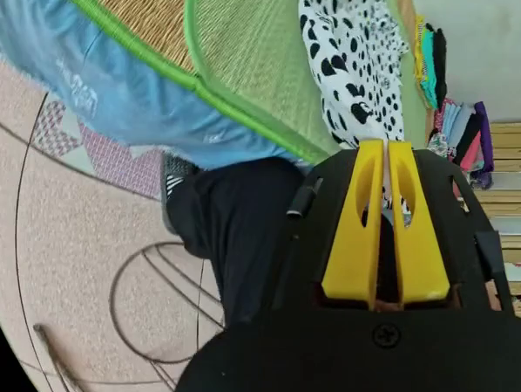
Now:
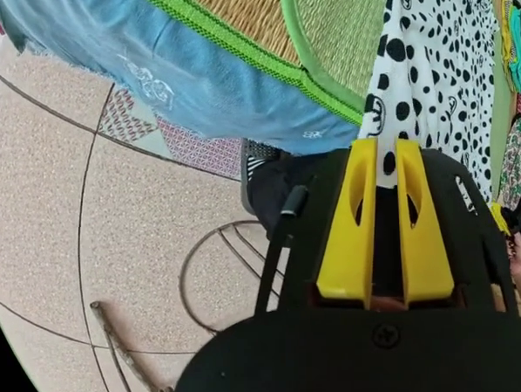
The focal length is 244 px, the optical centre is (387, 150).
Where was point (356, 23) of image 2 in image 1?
[250, 40]
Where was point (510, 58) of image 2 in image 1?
[421, 77]
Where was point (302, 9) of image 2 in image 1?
[200, 28]
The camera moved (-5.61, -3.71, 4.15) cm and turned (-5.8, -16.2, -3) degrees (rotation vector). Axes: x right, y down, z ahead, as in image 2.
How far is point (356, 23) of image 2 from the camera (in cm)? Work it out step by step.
Match in image 1: (250, 40)
Lens distortion: too large to triangulate
Depth by eye: about 24.1 cm
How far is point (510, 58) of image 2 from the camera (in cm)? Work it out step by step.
Match in image 1: (421, 77)
Lens distortion: too large to triangulate
Depth by eye: about 93.9 cm
